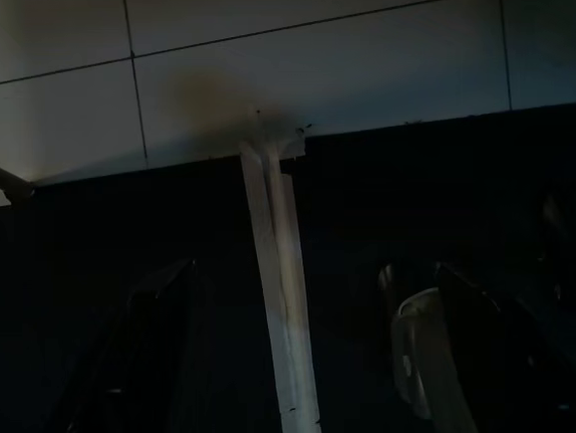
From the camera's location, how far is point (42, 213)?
0.665m

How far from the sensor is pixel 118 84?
65.2 cm

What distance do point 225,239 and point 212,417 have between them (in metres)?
0.290

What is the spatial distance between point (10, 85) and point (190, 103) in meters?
0.309

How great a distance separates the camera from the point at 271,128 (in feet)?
2.043

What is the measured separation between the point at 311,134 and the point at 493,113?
26.1 centimetres

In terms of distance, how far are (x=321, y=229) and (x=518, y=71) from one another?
358 mm

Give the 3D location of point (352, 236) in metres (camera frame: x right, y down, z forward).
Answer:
(0.097, 0.031, 0.609)

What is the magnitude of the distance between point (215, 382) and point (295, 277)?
21.6 centimetres

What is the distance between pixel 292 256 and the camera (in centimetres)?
62.1

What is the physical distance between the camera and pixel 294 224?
61.9 cm

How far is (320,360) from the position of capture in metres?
0.623

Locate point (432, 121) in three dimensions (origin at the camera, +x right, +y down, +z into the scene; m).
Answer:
(0.209, -0.138, 0.595)

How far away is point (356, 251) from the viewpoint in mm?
609

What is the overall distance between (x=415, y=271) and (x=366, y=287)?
76 mm

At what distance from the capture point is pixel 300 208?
0.618m

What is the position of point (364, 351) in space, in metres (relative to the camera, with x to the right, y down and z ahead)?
(0.117, 0.205, 0.614)

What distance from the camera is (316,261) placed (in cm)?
61.7
